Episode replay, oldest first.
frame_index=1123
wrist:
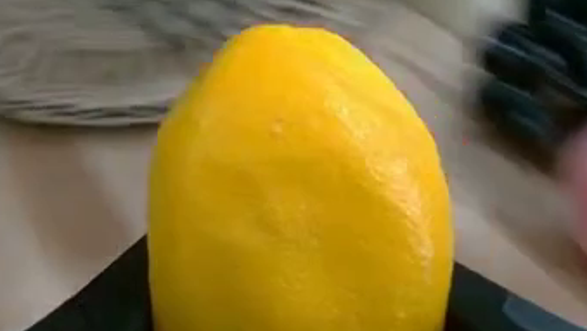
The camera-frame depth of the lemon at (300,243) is 7 centimeters.
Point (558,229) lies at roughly 27 centimeters from the camera.
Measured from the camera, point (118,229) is 26 centimeters away.
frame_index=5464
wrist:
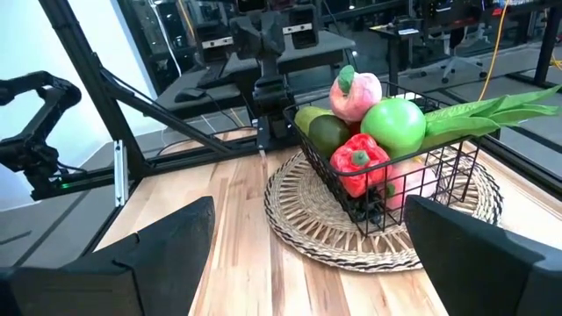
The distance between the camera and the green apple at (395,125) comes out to 35 centimeters.
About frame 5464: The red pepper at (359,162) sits 34 centimeters from the camera.
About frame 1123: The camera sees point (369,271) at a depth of 7 centimeters.
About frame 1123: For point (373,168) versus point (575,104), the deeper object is point (575,104).
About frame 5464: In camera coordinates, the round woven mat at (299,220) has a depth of 45 centimeters.
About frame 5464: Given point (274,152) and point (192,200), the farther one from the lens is point (274,152).
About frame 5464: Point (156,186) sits 64 centimeters from the camera.
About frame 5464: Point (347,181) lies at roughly 33 centimeters from the camera.
